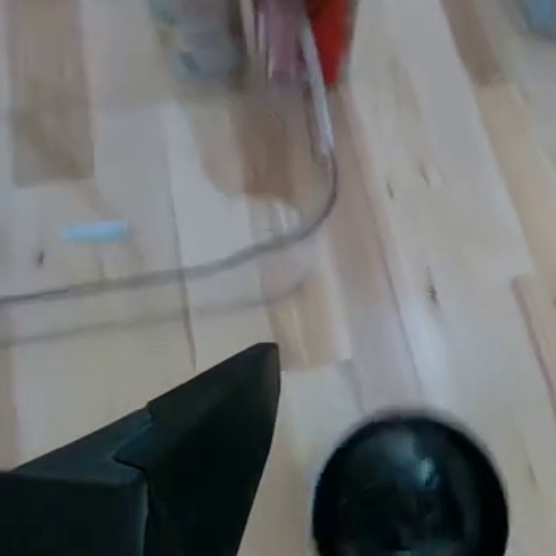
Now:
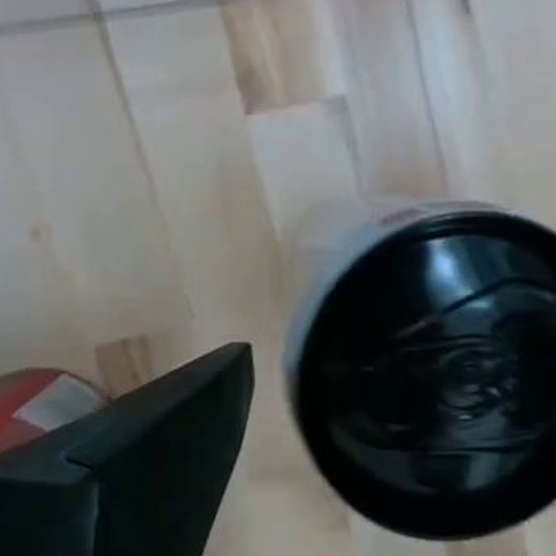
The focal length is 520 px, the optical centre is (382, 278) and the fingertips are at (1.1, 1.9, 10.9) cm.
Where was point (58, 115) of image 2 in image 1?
[147, 380]
